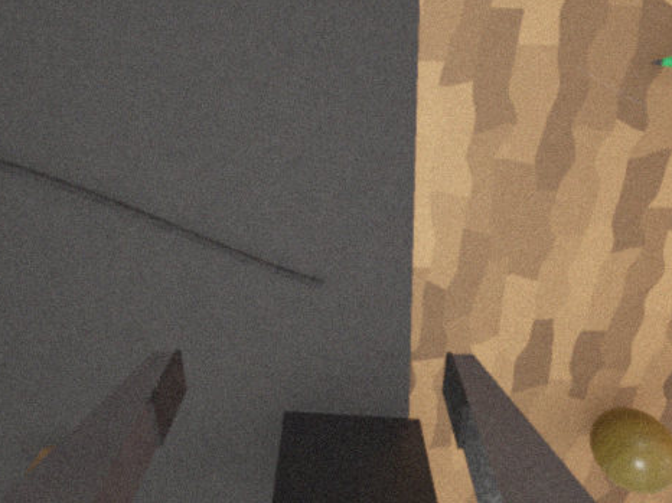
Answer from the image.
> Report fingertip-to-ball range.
7.8 in
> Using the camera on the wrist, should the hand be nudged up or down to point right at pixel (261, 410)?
down
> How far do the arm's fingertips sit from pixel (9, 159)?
6.7 in
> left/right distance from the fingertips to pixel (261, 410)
left: 1.5 in
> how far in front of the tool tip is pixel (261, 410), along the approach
3.1 in
